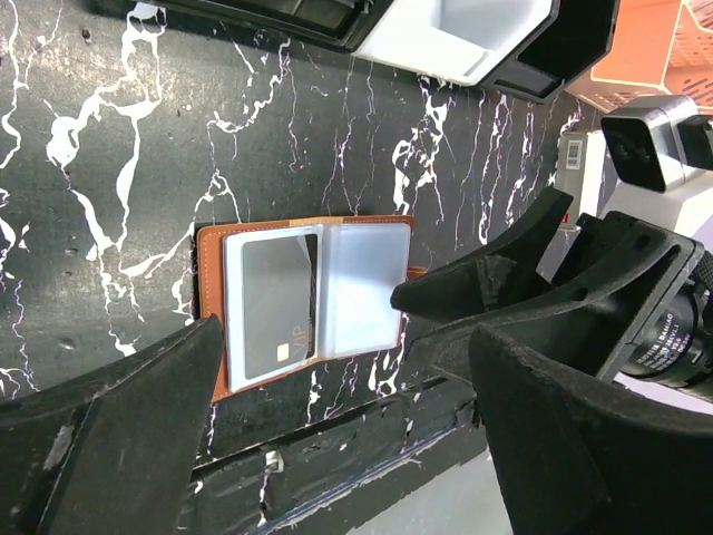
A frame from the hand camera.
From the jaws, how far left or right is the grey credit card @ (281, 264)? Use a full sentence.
The lateral shift required before the jaws line up with the grey credit card @ (281, 264) is 3.9 cm left.
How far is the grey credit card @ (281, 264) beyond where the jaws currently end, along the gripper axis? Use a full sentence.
The approach-axis offset between the TCP and the grey credit card @ (281, 264) is 8.9 cm.
